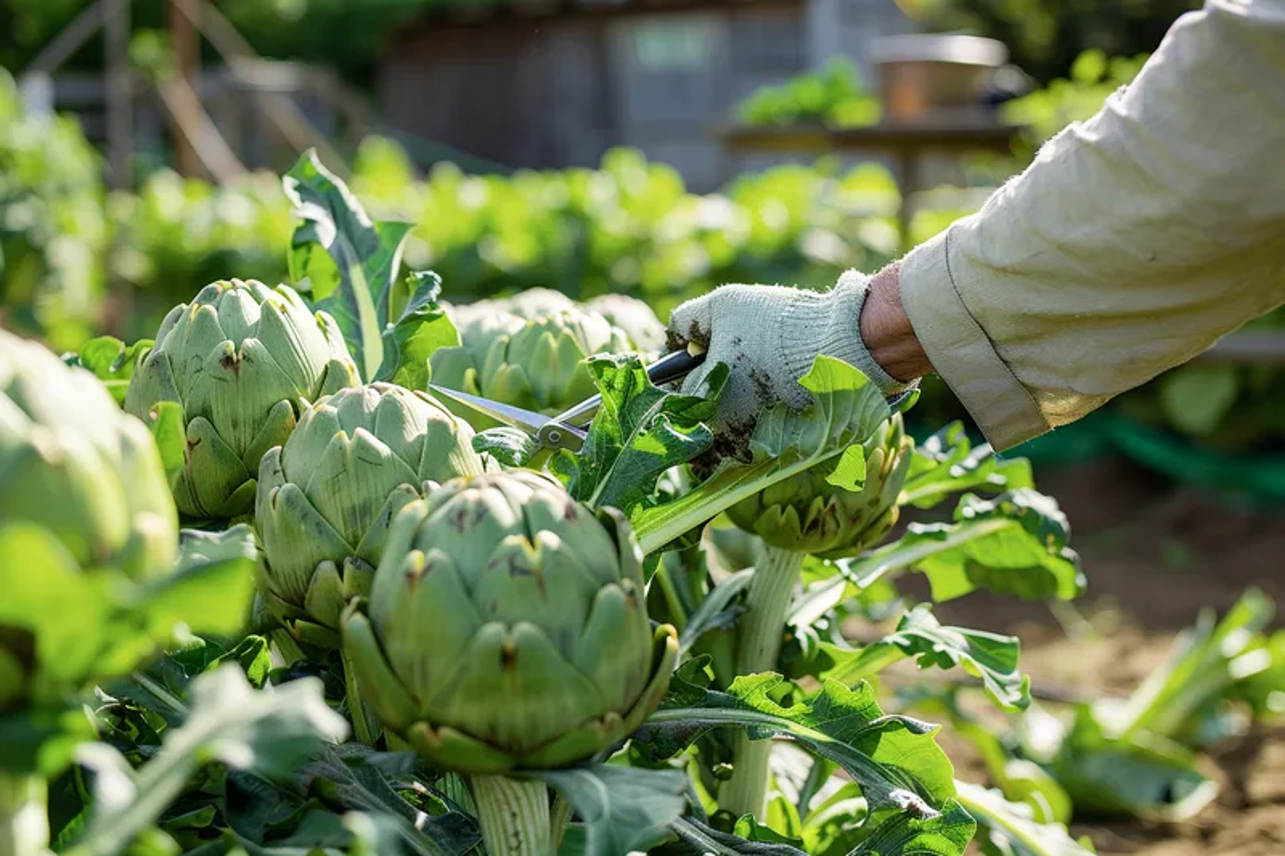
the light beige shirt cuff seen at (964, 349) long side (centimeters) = 11.6
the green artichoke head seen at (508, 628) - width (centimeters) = 12.1
